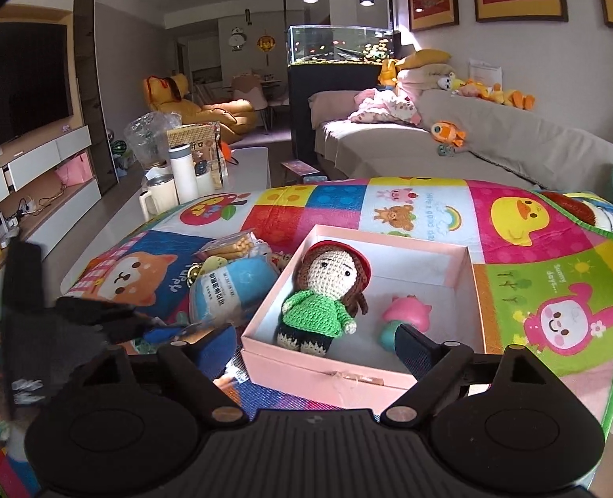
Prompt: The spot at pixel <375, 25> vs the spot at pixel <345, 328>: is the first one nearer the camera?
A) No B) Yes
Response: A

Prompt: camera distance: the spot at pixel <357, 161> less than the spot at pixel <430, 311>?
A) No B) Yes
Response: A

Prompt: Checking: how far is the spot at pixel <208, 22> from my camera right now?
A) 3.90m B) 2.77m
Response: A

